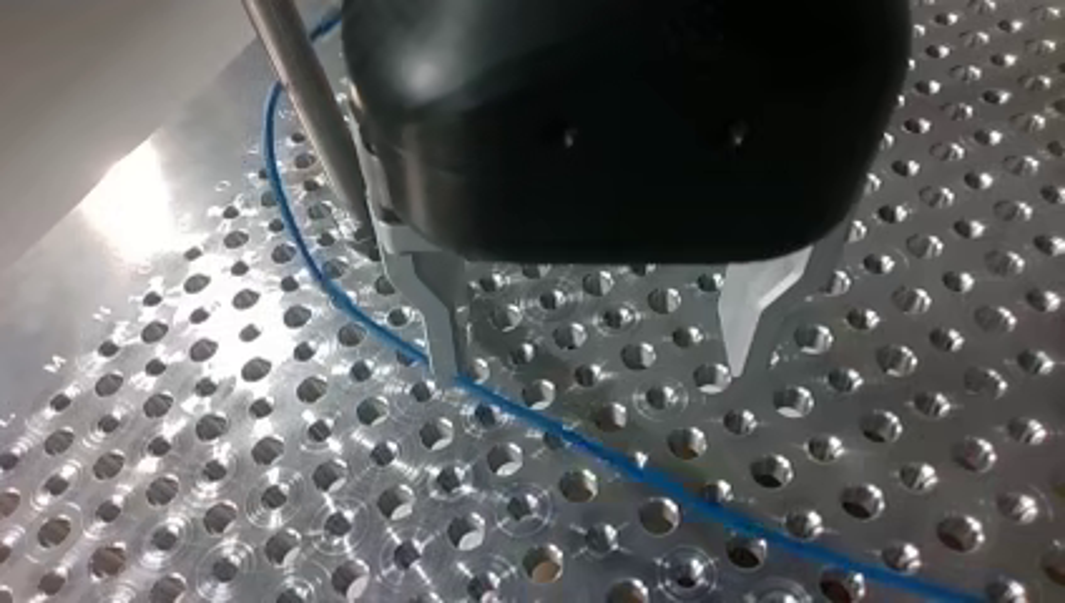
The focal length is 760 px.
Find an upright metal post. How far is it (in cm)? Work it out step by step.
Pixel: (305, 114)
Opposite edges: (299, 122), (335, 104)
Size in pixels = √((335 − 299)² + (122 − 104)²) = 40 px
True size ≈ 1.1 cm
Depth = focal length × true size ÷ size in pixels = 760 × 1.1 ÷ 40 = 20.9 cm
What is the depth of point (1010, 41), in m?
0.256
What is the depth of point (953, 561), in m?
0.161
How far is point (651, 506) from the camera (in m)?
0.178
